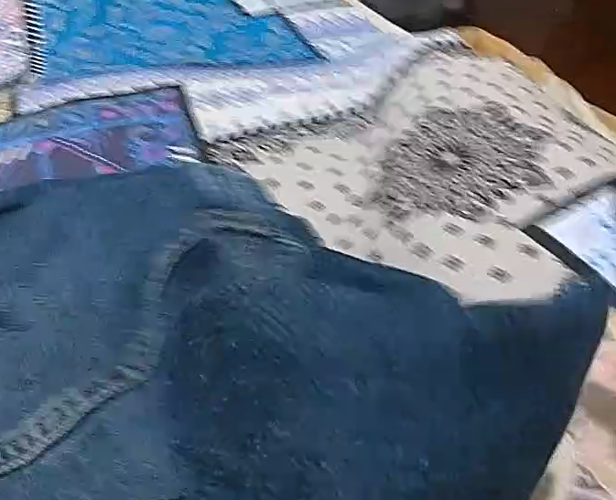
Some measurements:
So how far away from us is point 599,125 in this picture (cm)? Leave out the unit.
32.4
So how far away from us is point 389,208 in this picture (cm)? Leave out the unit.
27.2
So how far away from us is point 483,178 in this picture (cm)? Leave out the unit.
26.0
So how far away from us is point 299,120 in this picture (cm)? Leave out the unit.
39.2
